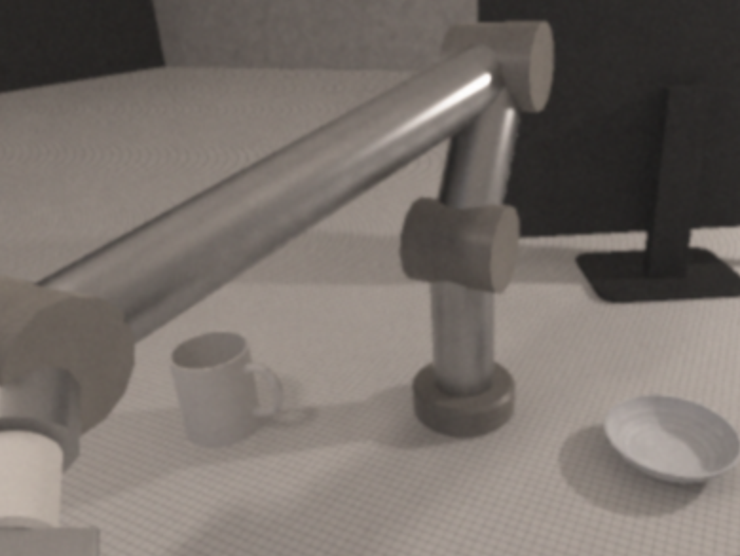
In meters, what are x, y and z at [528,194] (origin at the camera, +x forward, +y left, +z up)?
(0.893, -0.224, 0.118)

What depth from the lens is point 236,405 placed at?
653 millimetres

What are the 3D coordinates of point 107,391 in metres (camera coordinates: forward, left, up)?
(0.394, 0.154, -0.067)

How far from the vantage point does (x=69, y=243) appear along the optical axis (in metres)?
1.260

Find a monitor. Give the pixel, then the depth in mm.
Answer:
(697,114), 812 mm

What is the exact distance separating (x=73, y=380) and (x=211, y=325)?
1.776 ft

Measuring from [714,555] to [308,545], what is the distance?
12.73 inches

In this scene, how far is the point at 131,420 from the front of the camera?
0.720 m

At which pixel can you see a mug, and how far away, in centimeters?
[221,389], 63.8 centimeters

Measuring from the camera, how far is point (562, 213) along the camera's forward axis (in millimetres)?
903

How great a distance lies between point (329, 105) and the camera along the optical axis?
2.545 metres

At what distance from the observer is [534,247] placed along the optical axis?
1.078 meters

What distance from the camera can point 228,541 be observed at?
1.800 ft

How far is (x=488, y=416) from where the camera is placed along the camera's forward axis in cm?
63.0

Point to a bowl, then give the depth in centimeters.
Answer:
[674,437], 60.7 centimeters
